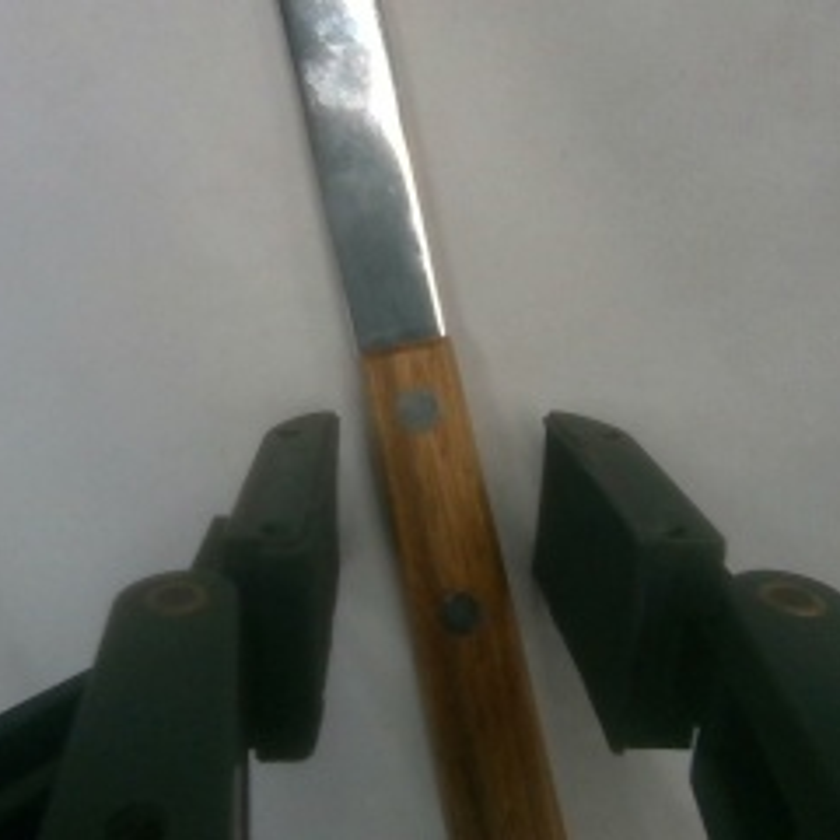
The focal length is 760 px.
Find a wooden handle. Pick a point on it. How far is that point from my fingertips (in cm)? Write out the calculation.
Where the fingertips would meet: at (433, 464), depth ≈ 11.2 cm
Wooden handle: at (502, 803), depth ≈ 9.9 cm
Forward = object depth − fingertip depth = 9.9 − 11.2 = -1.3 cm
Right of the fingertips ≈ 0.8 cm
Down from the fingertips ≈ 4.4 cm
Distance = √(forward² + right² + down²) = √((-1.3)² + 0.8² + 4.4²) = 4.7 cm
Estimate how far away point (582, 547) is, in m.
0.081
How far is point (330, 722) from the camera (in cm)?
11.3
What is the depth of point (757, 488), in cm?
11.2
